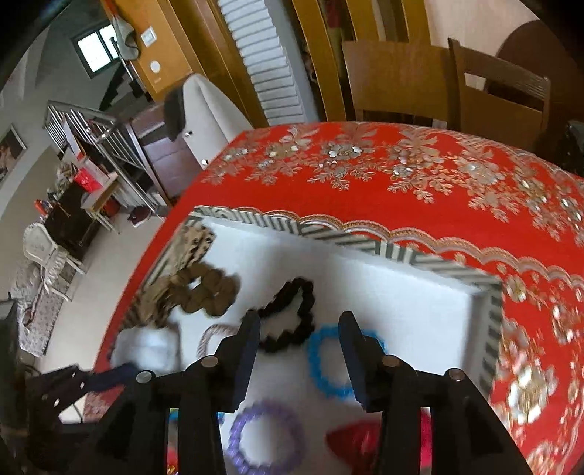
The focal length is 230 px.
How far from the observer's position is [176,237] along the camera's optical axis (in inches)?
9.40

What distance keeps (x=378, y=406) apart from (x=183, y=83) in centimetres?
85.3

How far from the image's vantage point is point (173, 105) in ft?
1.914

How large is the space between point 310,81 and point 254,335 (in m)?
1.066

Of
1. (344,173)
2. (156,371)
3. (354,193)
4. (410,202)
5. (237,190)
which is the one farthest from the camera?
(237,190)

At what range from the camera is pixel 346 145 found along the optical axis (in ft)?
1.067

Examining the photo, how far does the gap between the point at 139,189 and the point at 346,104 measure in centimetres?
189.8

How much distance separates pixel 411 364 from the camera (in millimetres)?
133

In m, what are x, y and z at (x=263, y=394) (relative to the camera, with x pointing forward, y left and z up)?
(0.149, 0.023, -0.123)

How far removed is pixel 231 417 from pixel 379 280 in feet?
0.568

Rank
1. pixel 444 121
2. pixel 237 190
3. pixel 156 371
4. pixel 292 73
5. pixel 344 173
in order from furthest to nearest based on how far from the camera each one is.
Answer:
pixel 292 73, pixel 444 121, pixel 237 190, pixel 344 173, pixel 156 371

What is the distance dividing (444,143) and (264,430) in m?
0.427

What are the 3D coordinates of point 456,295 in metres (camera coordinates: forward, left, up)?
(0.150, -0.138, -0.045)

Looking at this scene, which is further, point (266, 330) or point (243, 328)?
point (266, 330)

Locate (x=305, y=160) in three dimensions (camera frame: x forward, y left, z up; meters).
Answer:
(0.324, -0.019, 0.113)

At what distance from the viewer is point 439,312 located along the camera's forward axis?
14.9cm

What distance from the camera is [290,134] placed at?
0.396m

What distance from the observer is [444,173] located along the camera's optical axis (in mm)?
242

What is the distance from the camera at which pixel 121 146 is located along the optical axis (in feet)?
4.843

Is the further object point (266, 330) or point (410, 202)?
point (410, 202)

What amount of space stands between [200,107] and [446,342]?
2.549 feet

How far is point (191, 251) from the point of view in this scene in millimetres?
236
